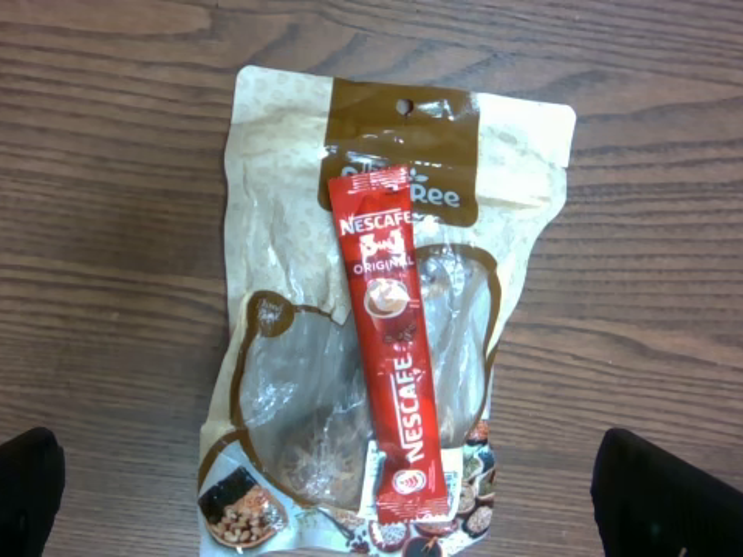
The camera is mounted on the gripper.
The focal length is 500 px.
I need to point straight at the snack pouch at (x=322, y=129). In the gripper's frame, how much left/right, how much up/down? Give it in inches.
It's 0.1 in right and 1.4 in up.
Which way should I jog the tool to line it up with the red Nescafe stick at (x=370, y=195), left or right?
Right, judging by the image.
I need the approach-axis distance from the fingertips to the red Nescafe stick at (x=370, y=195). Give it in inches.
Looks like 5.1 in.
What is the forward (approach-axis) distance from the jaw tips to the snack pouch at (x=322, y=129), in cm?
About 15.4 cm.
